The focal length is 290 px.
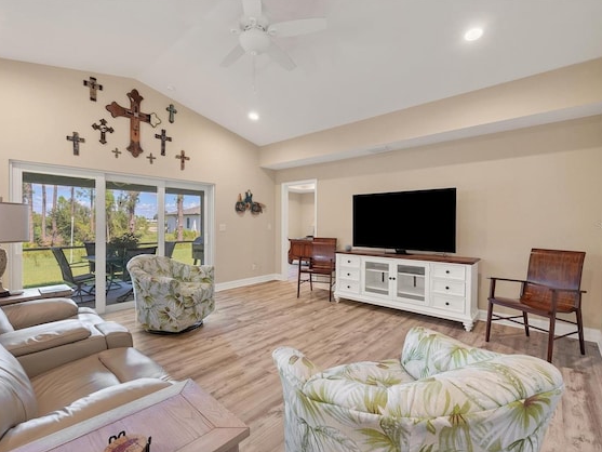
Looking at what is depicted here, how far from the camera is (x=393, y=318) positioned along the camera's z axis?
12.9ft

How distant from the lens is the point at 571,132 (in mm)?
3338

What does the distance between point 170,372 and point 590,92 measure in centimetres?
464

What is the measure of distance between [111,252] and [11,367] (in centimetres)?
335

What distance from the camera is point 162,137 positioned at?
4.45 m

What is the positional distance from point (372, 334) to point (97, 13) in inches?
167

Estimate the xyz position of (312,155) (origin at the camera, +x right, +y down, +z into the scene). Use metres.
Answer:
(0.19, -1.23, 4.99)

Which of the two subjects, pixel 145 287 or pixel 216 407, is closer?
pixel 216 407

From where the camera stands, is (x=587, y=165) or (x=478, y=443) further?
(x=587, y=165)

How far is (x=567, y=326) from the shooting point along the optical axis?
131 inches

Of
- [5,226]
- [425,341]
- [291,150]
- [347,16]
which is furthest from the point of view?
[291,150]

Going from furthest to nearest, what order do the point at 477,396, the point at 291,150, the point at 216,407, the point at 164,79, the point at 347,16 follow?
1. the point at 291,150
2. the point at 164,79
3. the point at 347,16
4. the point at 216,407
5. the point at 477,396

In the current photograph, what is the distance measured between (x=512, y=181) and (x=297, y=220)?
22.2ft

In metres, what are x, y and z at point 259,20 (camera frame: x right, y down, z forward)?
(-0.35, -1.73, 2.39)

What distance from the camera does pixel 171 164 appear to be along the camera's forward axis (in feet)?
15.0

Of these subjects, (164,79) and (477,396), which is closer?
(477,396)

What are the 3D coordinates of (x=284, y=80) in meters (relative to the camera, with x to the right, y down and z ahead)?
(-0.22, -1.86, 3.67)

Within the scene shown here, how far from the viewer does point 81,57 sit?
10.8 ft

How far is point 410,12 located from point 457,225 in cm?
266

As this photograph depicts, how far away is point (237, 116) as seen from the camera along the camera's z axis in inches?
187

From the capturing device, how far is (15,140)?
3.19m

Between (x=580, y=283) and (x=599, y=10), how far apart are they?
2482 millimetres

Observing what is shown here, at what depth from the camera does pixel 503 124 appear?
346 cm
